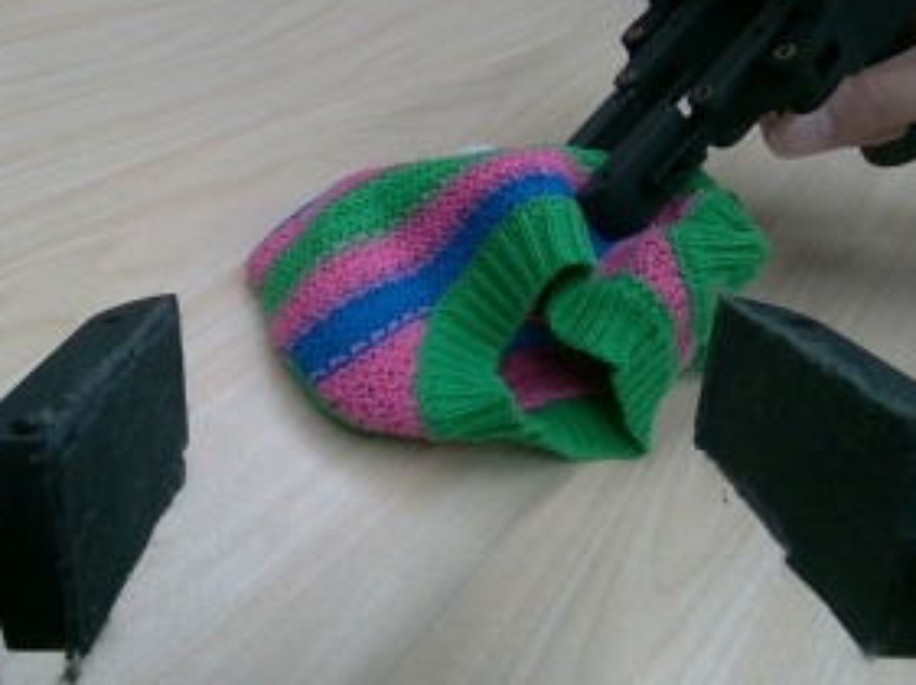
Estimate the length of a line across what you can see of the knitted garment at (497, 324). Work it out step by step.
Real span ≈ 7.9 cm
Edges: (483, 440), (520, 152)
Apparent span = √((520 − 483)² + (440 − 152)²) = 290 px
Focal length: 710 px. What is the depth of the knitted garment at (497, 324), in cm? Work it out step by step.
Depth = focal length × real span ÷ apparent span = 710 × 7.9 ÷ 290 = 19.3 cm
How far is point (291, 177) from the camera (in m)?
0.28
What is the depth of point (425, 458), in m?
0.19
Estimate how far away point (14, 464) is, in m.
0.07
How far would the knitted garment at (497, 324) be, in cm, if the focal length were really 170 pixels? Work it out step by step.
Depth = focal length × real span ÷ apparent span = 170 × 7.9 ÷ 290 = 4.6 cm
